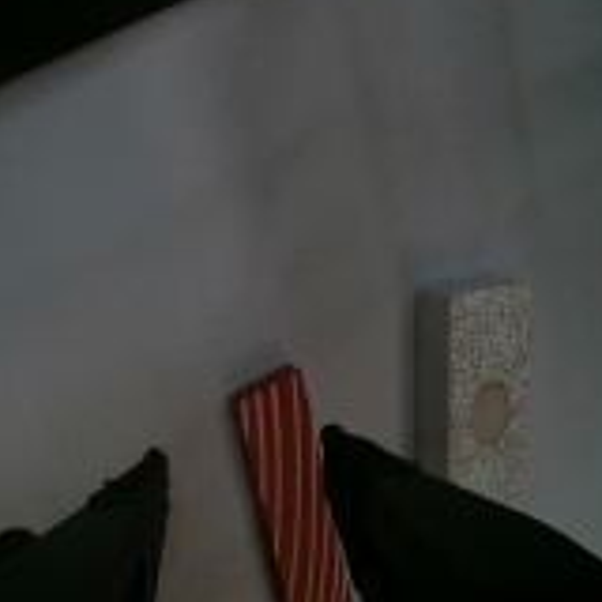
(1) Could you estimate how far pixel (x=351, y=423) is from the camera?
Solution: The depth is 230 mm.
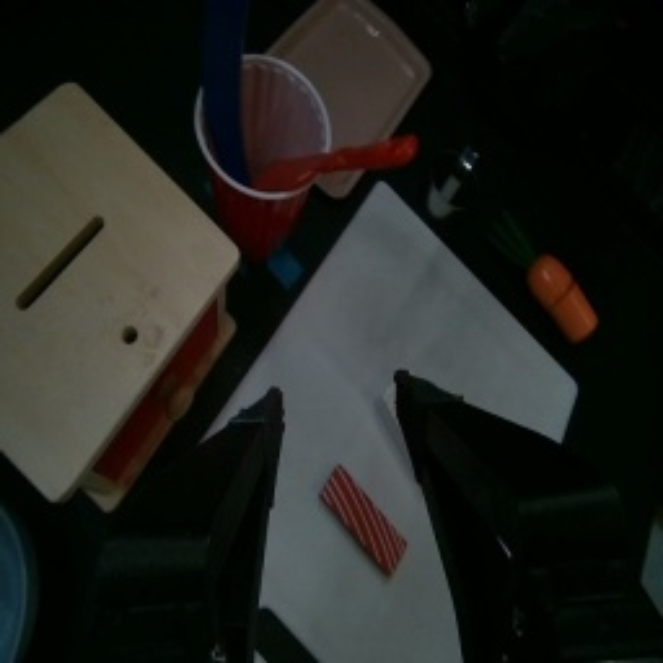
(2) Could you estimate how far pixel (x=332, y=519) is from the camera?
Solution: The depth is 331 mm.
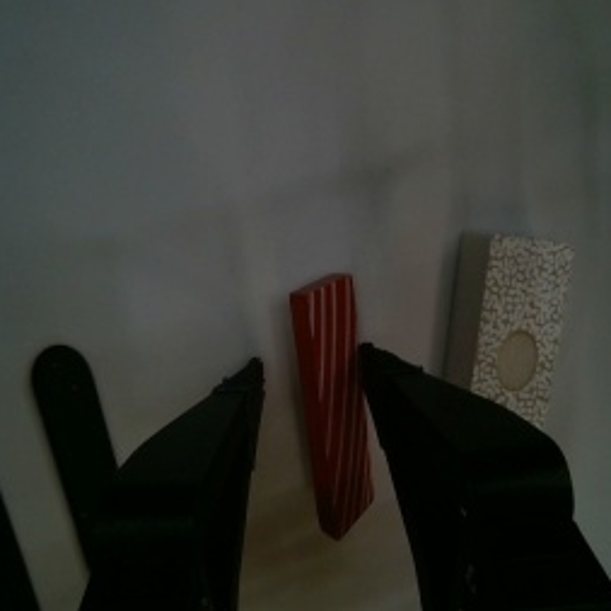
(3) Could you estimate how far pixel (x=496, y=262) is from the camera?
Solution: The depth is 141 mm.
